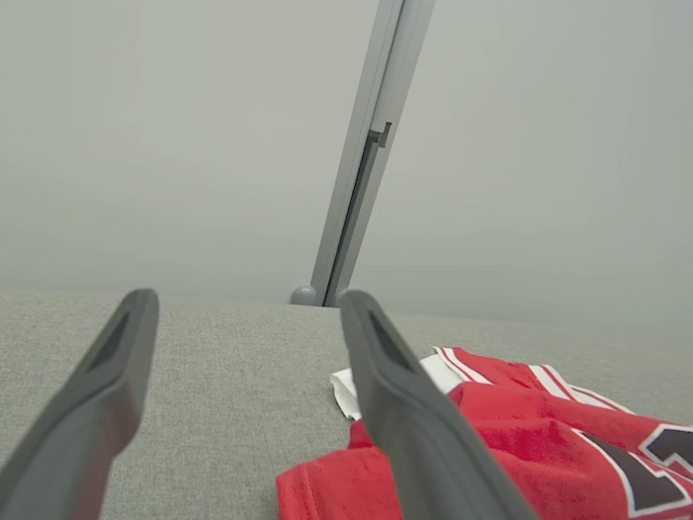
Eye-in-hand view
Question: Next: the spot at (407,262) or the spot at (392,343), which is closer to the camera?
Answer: The spot at (392,343)

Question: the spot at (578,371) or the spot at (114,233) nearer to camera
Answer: The spot at (578,371)

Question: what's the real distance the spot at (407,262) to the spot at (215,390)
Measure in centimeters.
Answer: 53.8 cm

